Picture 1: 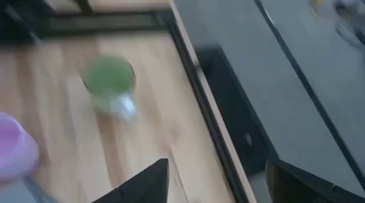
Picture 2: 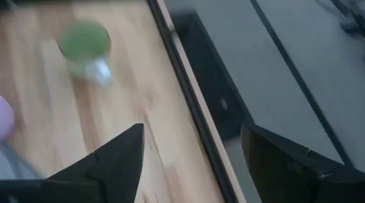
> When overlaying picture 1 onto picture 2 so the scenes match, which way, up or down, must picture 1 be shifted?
up
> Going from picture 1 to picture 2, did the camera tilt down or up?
down
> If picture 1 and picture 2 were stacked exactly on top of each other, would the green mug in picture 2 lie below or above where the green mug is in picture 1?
above
